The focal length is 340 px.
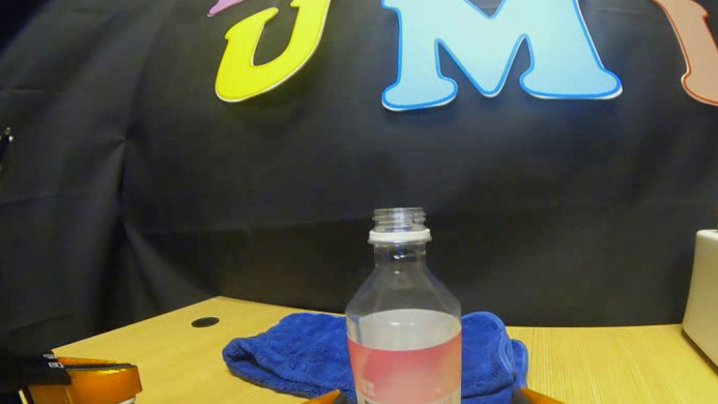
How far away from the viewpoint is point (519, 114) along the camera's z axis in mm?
414

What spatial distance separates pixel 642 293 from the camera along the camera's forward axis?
0.325m

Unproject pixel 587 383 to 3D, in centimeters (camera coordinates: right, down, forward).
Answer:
(21.9, 19.7, 22.4)

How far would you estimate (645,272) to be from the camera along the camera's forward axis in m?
0.326

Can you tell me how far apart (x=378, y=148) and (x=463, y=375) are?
14.86 inches

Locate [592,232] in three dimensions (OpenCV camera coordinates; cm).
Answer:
(30.7, 3.6, 36.8)

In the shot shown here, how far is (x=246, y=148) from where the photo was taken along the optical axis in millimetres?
642

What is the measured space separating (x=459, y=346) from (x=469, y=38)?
0.502 meters

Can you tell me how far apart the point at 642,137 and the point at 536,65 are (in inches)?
7.56

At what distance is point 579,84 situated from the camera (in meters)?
0.376

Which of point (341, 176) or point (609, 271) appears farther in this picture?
point (341, 176)

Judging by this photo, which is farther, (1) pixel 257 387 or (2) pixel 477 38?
(2) pixel 477 38

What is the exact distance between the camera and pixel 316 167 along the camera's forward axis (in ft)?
1.846

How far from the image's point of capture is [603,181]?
0.361m

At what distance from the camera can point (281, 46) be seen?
631mm

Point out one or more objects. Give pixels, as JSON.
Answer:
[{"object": "water bottle", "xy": [404, 362]}]

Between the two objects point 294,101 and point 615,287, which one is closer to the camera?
point 615,287

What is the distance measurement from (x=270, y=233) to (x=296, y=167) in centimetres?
14.6
